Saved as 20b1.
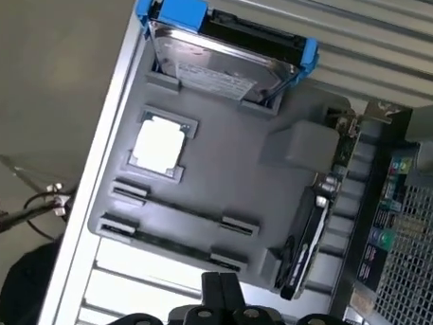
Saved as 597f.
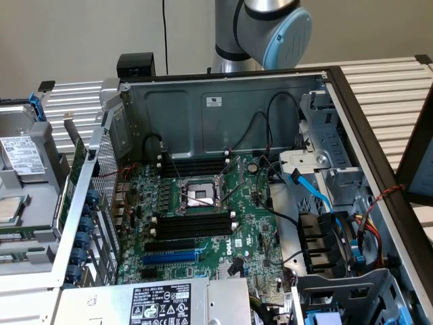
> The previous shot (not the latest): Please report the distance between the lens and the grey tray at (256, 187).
~37.6 centimetres
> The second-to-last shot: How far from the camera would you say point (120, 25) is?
~120.5 centimetres
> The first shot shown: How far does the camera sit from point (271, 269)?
~35.3 centimetres
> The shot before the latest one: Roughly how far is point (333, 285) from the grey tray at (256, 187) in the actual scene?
~12.4 centimetres
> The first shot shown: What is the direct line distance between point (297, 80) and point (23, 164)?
~115.8 centimetres
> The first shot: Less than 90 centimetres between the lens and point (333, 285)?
yes
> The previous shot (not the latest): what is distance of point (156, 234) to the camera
~36.9 centimetres
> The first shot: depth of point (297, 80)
~25.0 centimetres
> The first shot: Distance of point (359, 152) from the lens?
~39.0 centimetres
